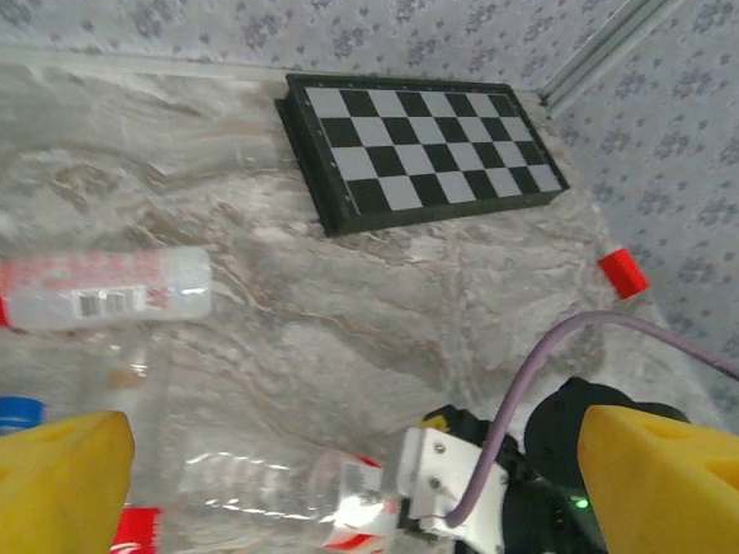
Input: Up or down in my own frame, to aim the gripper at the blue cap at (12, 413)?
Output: down
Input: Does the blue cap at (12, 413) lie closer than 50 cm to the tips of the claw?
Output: yep
